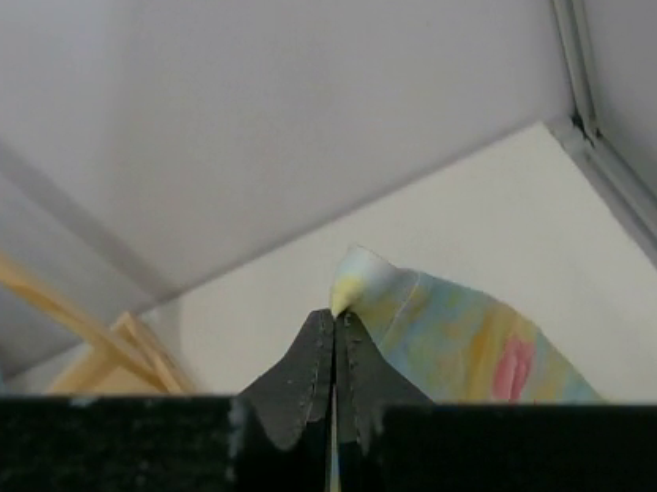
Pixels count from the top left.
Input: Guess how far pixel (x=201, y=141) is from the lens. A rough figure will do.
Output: around 0.75 meters
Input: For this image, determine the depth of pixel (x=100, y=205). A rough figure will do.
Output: around 0.80 meters
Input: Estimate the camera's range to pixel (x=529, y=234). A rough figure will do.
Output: around 0.71 meters
